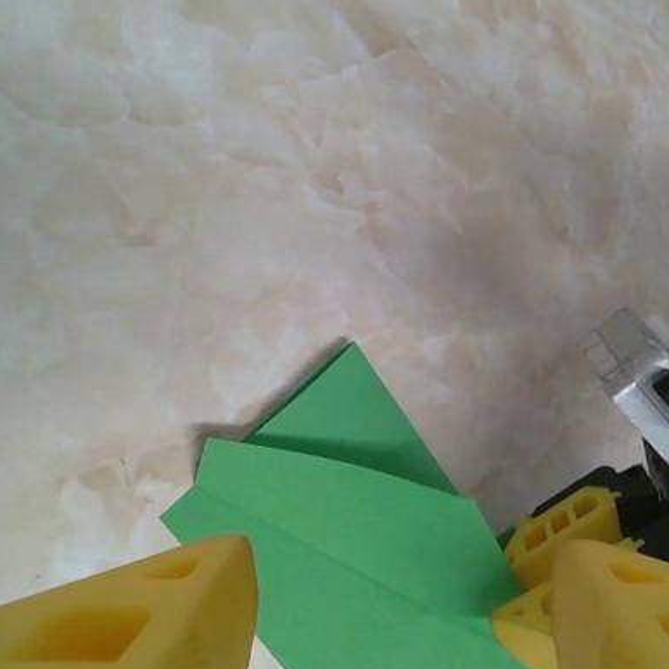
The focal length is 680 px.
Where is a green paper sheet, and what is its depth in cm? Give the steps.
Pixel: (381, 567)
Opposite edges: (274, 652), (461, 498)
Span in pixels = √((461 − 274)² + (652 − 498)²) = 242 px
Real span ≈ 8.4 cm
Depth = focal length × real span ÷ span in pixels = 680 × 8.4 ÷ 242 = 23.6 cm
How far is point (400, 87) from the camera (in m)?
0.317
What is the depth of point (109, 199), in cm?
21.8
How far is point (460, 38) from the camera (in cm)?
35.5
